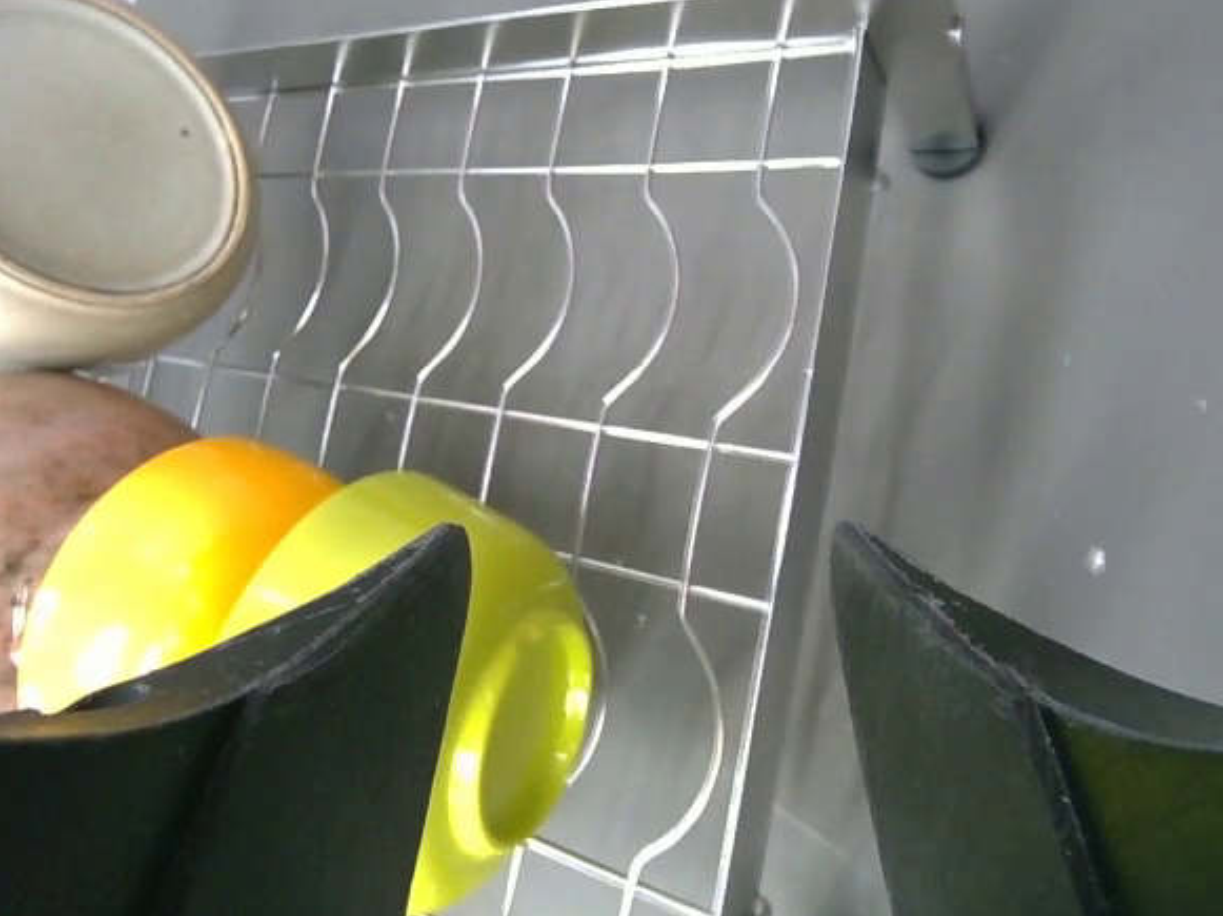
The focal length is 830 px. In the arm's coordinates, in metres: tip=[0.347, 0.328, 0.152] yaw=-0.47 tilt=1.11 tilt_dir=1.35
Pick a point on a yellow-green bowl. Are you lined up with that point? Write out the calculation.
Yellow-green bowl: at (520, 702)
Spot straight below the gripper: (834, 553)
Error right in the image ≈ -0.047 m
Error up in the image ≈ -0.035 m
Image right, in the arm's axes = (cos(yaw), sin(yaw)) = (cos(-0.47), sin(-0.47)) = (0.892, -0.453)
Image up, in the arm's axes = (-sin(yaw), cos(yaw)) = (0.453, 0.892)
Move = error right × image right + error up × image up = -0.047 × (0.892, -0.453) + (-0.035) × (0.453, 0.892) = (-0.058, -0.010) m
Goal = tip + move = (0.347, 0.328) + (-0.058, -0.010) = (0.289, 0.318) m
Distance to move = √((-0.058)² + (-0.010)²) = 0.059 m
Lined up (within 0.02 m)? 0.059 ≥ 0.02, so no
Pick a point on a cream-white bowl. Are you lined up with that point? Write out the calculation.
Cream-white bowl: at (123, 173)
Spot straight below the gripper: (834, 553)
Error right in the image ≈ -0.187 m
Error up in the image ≈ 0.116 m
Image right, in the arm's axes = (cos(yaw), sin(yaw)) = (cos(-0.47), sin(-0.47)) = (0.892, -0.453)
Image up, in the arm's axes = (-sin(yaw), cos(yaw)) = (0.453, 0.892)
Move = error right × image right + error up × image up = -0.187 × (0.892, -0.453) + 0.116 × (0.453, 0.892) = (-0.114, 0.188) m
Goal = tip + move = (0.347, 0.328) + (-0.114, 0.188) = (0.233, 0.516) m
Distance to move = √((-0.114)² + 0.188²) = 0.220 m
Lined up (within 0.02 m)? 0.220 ≥ 0.02, so no
